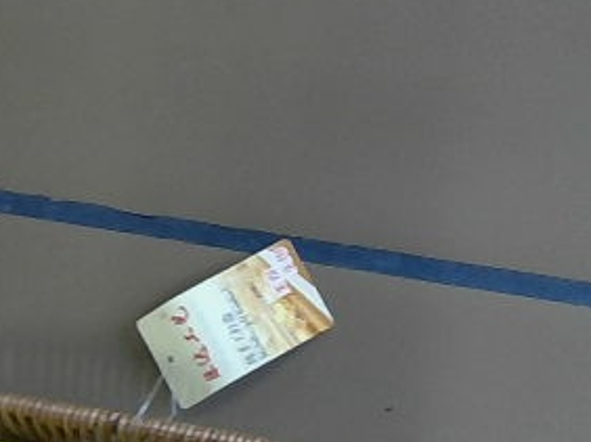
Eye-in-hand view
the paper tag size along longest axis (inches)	2.7
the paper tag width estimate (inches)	1.6
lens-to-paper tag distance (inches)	15.7
